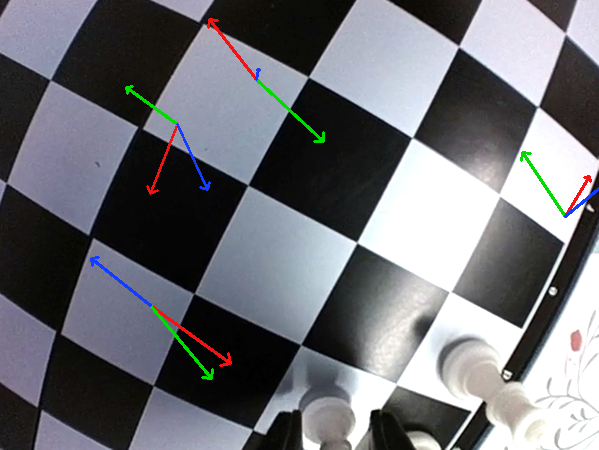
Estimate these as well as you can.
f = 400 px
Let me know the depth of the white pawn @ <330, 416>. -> 101mm
